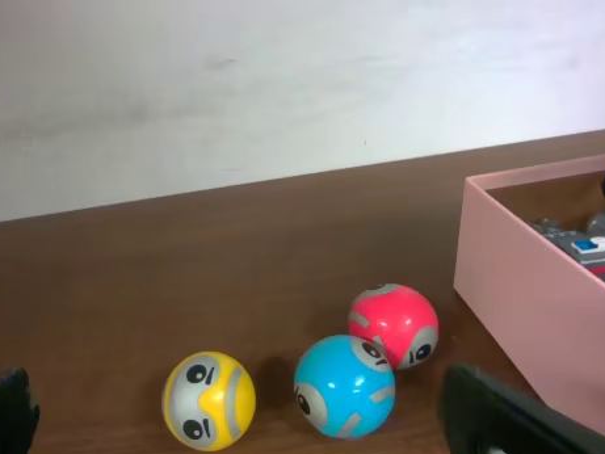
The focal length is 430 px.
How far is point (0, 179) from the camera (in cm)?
63.9
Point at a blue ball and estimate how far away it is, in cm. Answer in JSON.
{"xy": [343, 389], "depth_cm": 23.3}
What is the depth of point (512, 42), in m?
0.532
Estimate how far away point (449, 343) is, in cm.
31.0
